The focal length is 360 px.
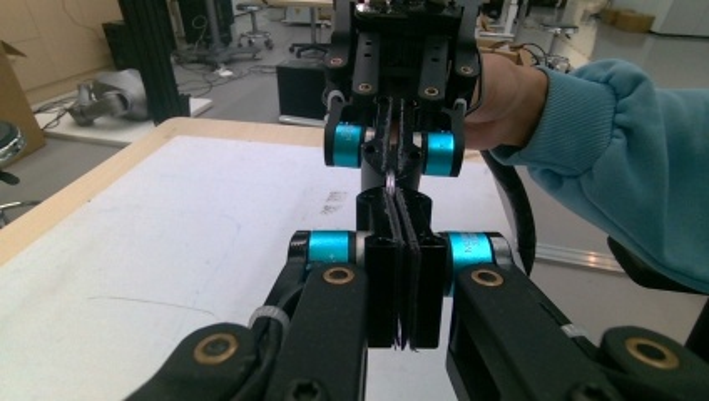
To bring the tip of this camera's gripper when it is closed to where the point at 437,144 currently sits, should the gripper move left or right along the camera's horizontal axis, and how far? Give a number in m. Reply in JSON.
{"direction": "right", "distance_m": 0.019}

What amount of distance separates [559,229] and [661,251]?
4.479ft

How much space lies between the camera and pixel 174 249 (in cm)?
37.4

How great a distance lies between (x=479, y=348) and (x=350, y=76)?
0.121 meters

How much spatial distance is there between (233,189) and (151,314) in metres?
0.198

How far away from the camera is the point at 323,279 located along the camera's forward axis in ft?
0.234

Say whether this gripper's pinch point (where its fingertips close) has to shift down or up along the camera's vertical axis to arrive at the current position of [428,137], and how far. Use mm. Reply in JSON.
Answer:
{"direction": "up", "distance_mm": 29}

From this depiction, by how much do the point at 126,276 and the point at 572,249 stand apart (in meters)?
1.469

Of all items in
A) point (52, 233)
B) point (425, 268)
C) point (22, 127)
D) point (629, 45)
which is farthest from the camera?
point (629, 45)

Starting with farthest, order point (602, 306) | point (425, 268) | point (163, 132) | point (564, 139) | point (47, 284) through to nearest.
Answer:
1. point (602, 306)
2. point (163, 132)
3. point (47, 284)
4. point (564, 139)
5. point (425, 268)

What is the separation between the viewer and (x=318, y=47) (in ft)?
11.907

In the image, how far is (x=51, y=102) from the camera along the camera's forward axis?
2.393 m

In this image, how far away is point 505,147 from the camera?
0.254 m

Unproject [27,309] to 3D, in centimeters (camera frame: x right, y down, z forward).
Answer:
(-27.9, 9.3, 30.7)

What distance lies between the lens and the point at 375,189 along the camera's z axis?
0.103 metres

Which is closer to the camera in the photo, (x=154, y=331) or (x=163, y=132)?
(x=154, y=331)

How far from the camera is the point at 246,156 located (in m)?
0.544

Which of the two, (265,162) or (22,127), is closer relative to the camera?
(265,162)

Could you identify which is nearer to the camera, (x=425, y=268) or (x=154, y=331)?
(x=425, y=268)

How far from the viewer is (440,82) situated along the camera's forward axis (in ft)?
0.461

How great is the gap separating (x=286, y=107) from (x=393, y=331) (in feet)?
7.479

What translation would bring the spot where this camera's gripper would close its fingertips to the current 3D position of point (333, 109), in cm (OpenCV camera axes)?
(-1.8, -4.3, 3.0)

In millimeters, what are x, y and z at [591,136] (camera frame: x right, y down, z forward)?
(158, -43, 241)

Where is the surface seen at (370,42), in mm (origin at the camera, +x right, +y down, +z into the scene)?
(7, -70, 161)

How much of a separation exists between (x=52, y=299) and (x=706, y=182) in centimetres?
51.5

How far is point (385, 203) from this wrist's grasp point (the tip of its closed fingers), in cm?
2.0

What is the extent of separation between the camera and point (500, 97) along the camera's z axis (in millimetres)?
209
